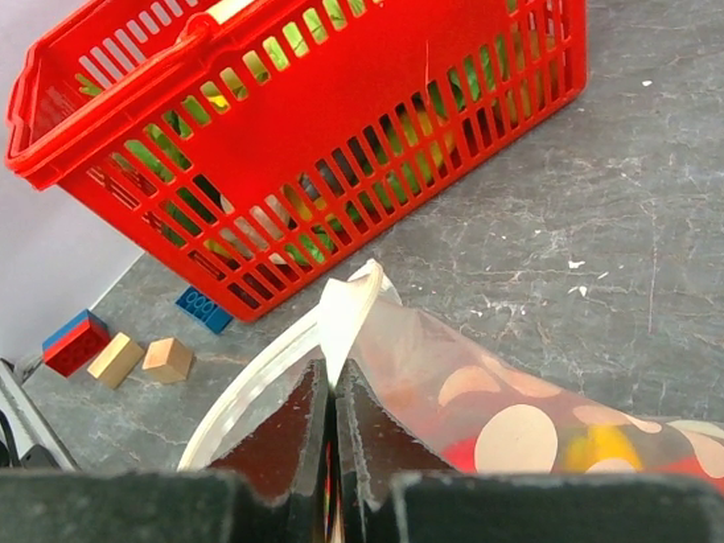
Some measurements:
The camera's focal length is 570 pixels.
Horizontally, the blue brick at x=214, y=313 is offset from the gripper to the left.
The axial distance from the jaws to the blue brick at x=214, y=313 is 25.4 centimeters.
